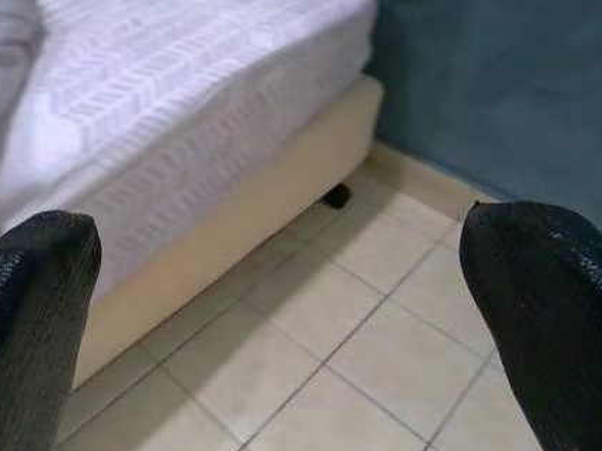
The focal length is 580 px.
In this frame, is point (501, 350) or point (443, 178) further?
point (443, 178)

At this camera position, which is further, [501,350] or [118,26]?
[118,26]

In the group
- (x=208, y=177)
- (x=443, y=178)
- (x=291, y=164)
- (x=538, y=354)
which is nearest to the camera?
(x=538, y=354)

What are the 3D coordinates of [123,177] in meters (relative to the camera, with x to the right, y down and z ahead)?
(-0.203, -0.055, 0.637)

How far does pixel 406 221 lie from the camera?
1.181 meters

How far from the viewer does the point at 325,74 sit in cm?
89.0

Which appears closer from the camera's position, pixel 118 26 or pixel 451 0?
pixel 118 26

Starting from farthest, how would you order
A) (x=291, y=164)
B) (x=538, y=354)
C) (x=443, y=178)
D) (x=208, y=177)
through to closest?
(x=443, y=178)
(x=291, y=164)
(x=208, y=177)
(x=538, y=354)

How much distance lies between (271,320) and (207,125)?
0.400 metres

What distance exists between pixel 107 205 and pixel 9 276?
59.7 centimetres

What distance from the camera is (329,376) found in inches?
36.43

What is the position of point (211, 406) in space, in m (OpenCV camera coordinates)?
(-0.136, 0.271, 0.876)

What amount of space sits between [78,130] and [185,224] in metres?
0.204

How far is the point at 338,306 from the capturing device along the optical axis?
101.9cm

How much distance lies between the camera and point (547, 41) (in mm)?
920

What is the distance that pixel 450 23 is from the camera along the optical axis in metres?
0.999

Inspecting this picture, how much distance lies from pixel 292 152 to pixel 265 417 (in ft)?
1.322

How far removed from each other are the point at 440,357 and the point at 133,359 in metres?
0.493

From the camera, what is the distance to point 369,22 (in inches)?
37.47

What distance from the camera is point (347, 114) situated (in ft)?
3.309

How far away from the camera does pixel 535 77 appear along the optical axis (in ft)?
3.149

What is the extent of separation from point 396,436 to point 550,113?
0.571 meters

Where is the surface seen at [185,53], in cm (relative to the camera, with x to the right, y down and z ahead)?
(-15.2, -22.7, 73.4)
